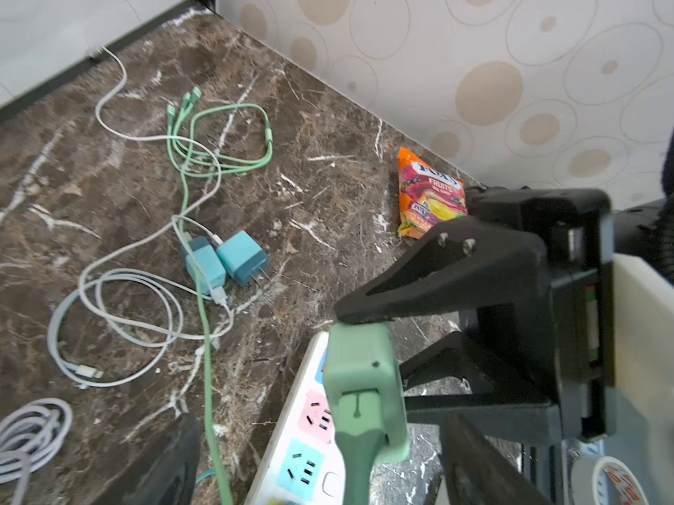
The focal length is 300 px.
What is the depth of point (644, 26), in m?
0.394
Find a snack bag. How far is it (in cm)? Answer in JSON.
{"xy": [431, 191], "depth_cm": 45.4}
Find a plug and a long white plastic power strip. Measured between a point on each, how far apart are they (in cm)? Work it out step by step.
Plug: at (243, 257), depth ≈ 32.2 cm
Long white plastic power strip: at (302, 455), depth ≈ 26.2 cm
Offset in the image plane ≈ 17.8 cm
Depth offset = 32.2 − 26.2 = 6.0 cm
Distance = √(offset in the image plane² + depth offset²) = √(17.8² + 6.0²) = 18.8 cm
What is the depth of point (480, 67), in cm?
49.5
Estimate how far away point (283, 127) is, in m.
0.460
